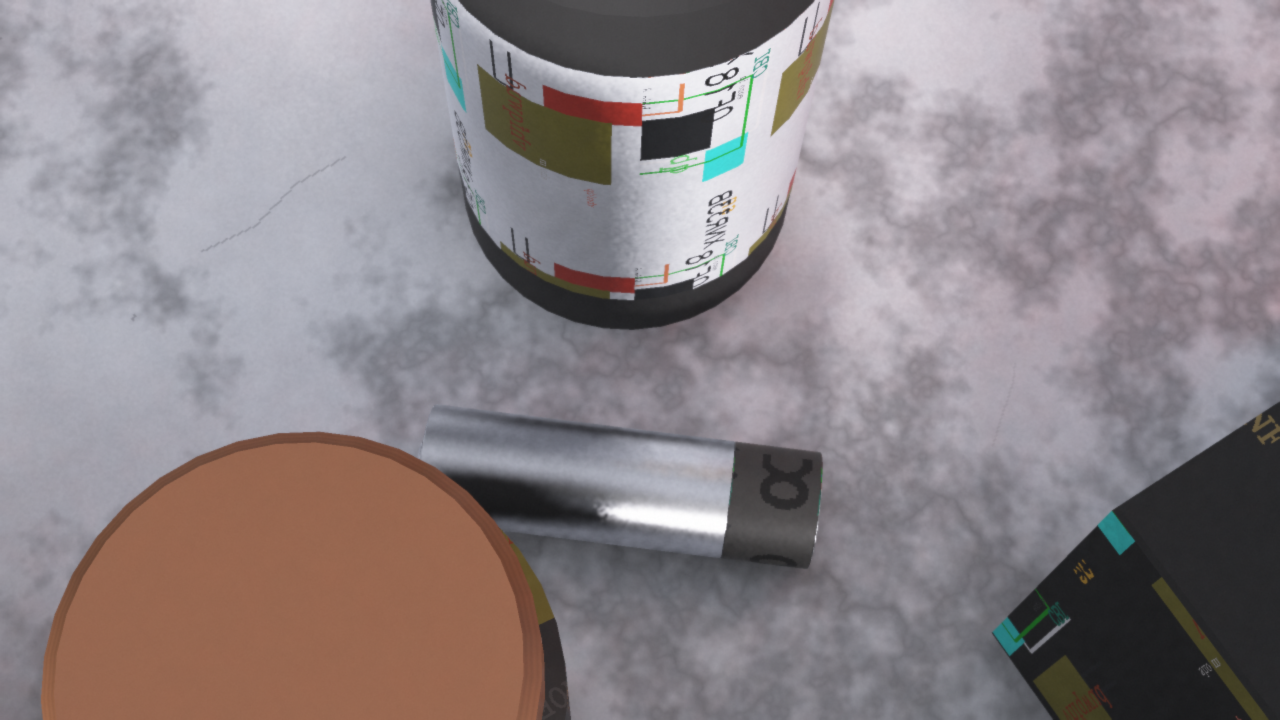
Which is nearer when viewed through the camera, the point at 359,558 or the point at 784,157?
the point at 359,558

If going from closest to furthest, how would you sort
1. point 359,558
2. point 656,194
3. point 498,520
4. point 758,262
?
point 359,558 < point 656,194 < point 498,520 < point 758,262

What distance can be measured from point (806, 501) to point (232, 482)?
127 mm

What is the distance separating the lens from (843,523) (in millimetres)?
324

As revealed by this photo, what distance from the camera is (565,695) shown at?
214 mm

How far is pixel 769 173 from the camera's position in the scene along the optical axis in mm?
298

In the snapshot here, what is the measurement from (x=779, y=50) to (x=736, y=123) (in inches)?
0.66

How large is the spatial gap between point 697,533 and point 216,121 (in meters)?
0.130

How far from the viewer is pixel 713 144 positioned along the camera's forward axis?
271 millimetres

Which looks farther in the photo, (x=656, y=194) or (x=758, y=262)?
(x=758, y=262)

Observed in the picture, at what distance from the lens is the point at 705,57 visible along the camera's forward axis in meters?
0.246

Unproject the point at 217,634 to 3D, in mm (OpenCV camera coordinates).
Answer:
(-47, 31, 196)

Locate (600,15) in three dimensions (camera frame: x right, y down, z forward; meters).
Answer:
(-0.005, -0.046, 0.233)

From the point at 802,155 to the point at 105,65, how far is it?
14.1cm

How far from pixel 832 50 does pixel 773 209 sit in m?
0.057

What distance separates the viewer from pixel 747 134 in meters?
0.275

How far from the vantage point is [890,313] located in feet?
1.113

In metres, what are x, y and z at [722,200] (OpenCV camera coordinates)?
(0.014, -0.027, 0.293)

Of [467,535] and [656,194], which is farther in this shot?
[656,194]

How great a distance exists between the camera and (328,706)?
0.636 ft

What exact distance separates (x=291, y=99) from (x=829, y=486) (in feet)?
0.433

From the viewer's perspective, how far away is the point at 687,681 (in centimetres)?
31.3

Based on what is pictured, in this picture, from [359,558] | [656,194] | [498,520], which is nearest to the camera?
[359,558]
